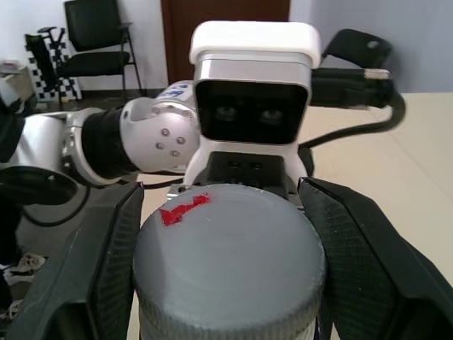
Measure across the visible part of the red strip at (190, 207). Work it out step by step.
True size ≈ 1.4 cm
Opposite edges: (162, 218), (209, 201)
Size in pixels = √((209 − 162)² + (218 − 201)²) = 50 px
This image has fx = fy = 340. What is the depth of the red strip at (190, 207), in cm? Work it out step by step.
Depth = focal length × true size ÷ size in pixels = 340 × 1.4 ÷ 50 = 9.5 cm
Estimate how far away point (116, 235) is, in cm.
7.1
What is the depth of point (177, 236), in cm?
8.2
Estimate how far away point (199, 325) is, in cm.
6.6
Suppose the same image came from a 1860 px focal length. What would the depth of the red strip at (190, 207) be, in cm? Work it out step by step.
Depth = focal length × true size ÷ size in pixels = 1860 × 1.4 ÷ 50 = 52.1 cm
